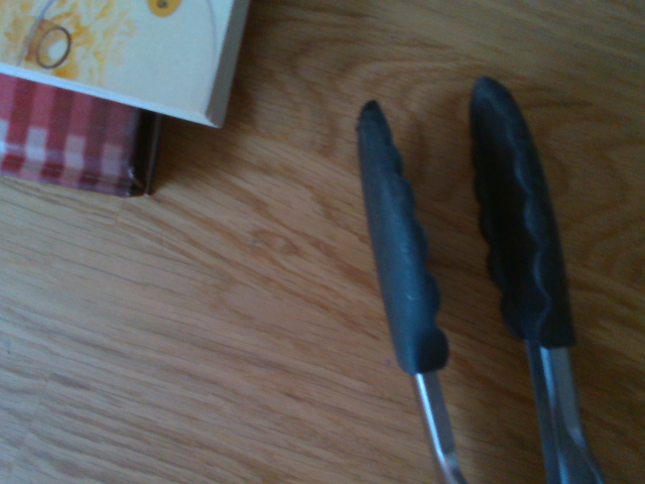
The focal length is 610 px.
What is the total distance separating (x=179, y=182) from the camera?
0.662 ft

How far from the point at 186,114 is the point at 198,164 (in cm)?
3.3

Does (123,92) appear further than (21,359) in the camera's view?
No

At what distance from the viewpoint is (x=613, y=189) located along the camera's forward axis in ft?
0.663

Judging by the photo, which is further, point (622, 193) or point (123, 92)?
point (622, 193)

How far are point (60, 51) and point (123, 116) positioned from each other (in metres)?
0.023

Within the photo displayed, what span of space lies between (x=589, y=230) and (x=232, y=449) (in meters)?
0.135

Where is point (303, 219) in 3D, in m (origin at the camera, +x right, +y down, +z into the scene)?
(-0.007, -0.006, 0.201)

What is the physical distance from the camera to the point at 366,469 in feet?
0.643

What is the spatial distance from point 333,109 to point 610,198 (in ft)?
0.313

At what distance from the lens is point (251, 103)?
203 mm

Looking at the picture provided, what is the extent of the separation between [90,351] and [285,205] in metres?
0.078

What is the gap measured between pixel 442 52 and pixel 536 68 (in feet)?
0.103

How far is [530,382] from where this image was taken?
0.650 feet

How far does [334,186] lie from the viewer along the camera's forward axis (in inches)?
7.94

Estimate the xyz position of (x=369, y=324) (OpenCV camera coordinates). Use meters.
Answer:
(0.015, 0.029, 0.199)

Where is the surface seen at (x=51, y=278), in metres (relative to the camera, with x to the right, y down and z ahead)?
(-0.088, 0.014, 0.200)

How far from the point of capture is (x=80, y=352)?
198 mm

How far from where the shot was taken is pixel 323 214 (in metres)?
0.201

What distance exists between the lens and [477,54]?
204mm
